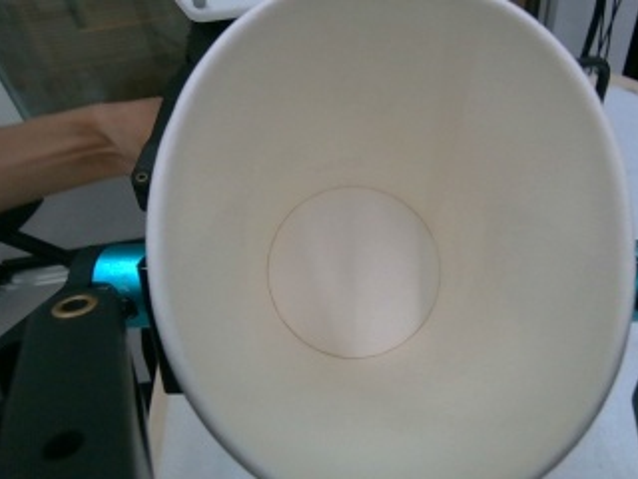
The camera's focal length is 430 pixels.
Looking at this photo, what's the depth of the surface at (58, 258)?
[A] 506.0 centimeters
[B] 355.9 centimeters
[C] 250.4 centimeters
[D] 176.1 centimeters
D
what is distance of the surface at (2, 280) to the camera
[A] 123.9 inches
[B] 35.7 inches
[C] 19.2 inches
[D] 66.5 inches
D
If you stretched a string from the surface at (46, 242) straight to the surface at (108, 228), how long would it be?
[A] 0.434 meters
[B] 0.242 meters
B
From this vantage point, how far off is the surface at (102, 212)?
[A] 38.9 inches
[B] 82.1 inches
B
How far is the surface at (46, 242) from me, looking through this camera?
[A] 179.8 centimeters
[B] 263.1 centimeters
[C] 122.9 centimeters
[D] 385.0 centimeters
A
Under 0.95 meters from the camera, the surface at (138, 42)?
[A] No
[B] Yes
A
